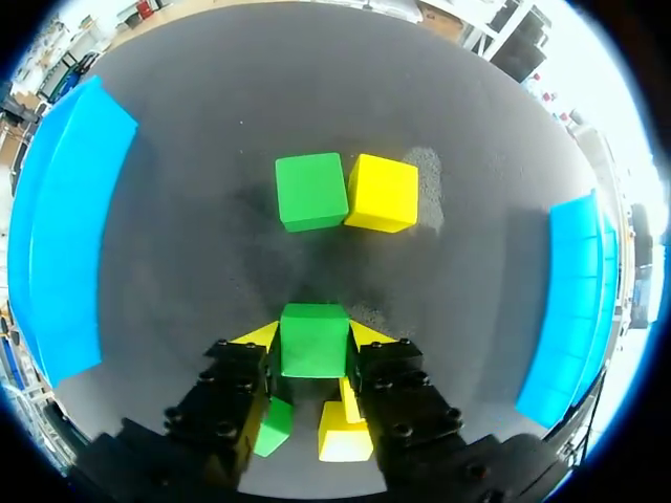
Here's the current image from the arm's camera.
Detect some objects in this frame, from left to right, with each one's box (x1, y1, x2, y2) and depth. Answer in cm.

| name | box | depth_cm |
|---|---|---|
| yellow cube | [232, 321, 279, 351] | 8.7 |
| yellow cube | [344, 154, 418, 233] | 9.0 |
| yellow cube | [350, 321, 396, 350] | 8.5 |

